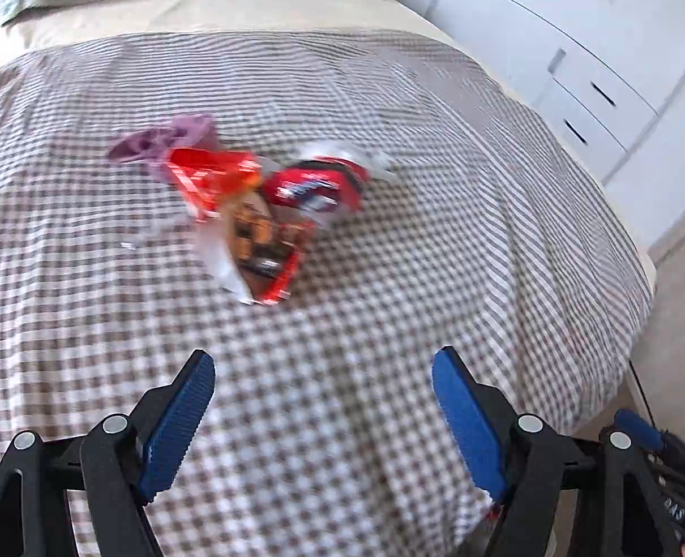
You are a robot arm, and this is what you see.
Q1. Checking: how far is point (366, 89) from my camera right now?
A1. about 50.0 cm

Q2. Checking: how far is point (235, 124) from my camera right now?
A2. about 36.4 cm

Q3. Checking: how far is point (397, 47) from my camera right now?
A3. about 65.0 cm

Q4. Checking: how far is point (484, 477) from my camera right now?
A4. about 7.1 cm

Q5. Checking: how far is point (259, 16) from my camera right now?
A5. about 60.6 cm

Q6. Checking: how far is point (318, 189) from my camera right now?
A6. about 27.2 cm

